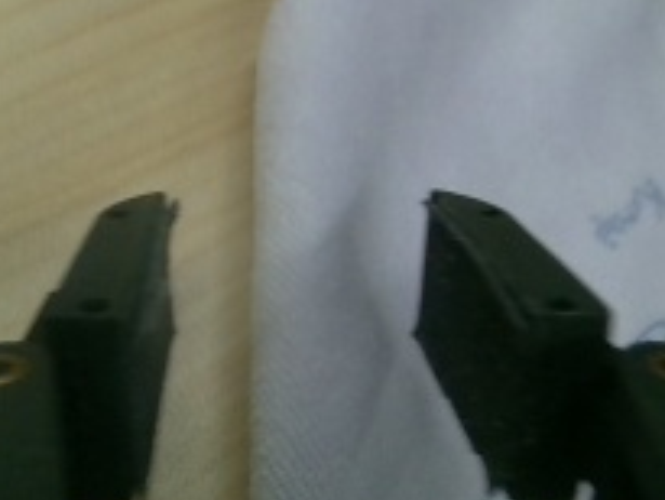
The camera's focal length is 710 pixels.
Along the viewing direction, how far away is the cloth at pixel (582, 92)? 18.5 cm
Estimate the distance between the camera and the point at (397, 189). 14.1 cm
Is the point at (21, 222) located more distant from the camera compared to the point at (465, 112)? no
